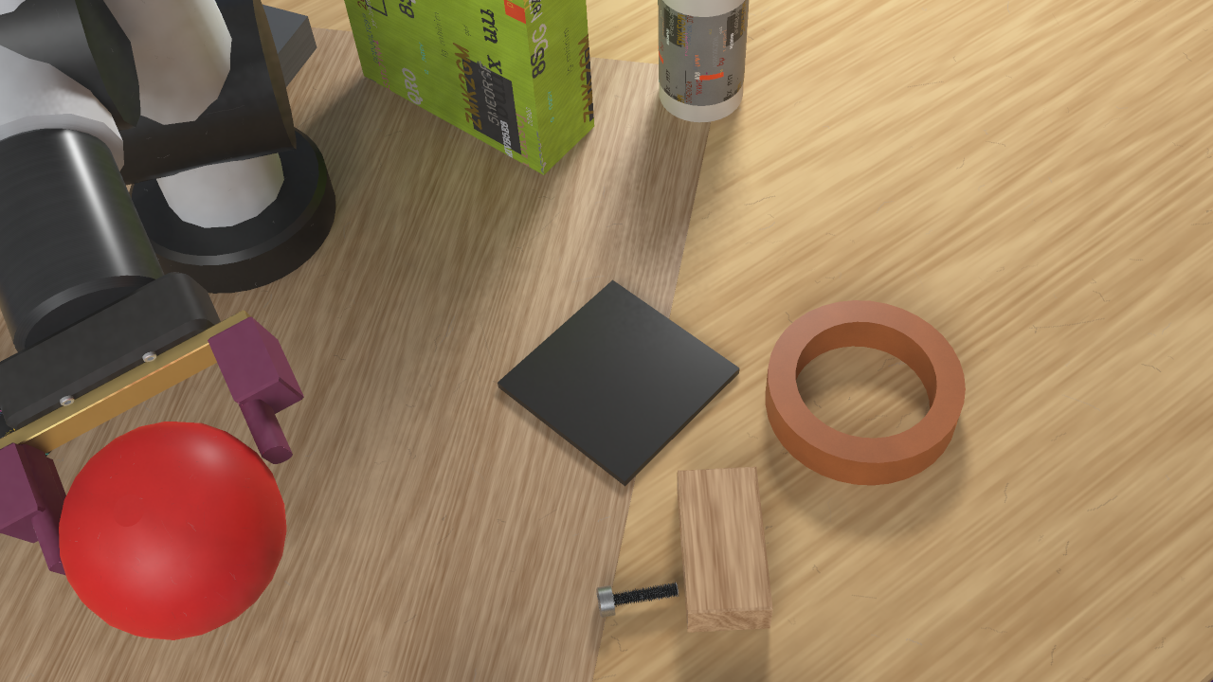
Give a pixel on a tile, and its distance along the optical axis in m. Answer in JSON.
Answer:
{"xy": [618, 381], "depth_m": 0.728}

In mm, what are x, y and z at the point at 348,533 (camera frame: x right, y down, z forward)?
(-137, 103, 685)

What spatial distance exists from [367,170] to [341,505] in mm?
246

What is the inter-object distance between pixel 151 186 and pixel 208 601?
424 mm

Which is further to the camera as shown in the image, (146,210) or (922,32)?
(922,32)

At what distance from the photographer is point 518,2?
716mm

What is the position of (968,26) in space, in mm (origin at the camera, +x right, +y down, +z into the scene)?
(251, -219, 894)

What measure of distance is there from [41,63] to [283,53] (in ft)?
1.222

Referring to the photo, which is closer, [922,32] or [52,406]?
[52,406]

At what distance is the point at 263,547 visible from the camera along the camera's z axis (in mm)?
447

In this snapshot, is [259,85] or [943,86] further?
[943,86]

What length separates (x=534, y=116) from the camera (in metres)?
0.786

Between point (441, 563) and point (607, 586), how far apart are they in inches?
3.59

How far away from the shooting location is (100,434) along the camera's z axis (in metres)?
0.728

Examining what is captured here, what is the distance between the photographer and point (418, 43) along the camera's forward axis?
0.813 m

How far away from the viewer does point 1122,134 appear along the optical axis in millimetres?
829

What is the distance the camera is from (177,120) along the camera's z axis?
26.91 inches

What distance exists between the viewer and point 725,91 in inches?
32.78
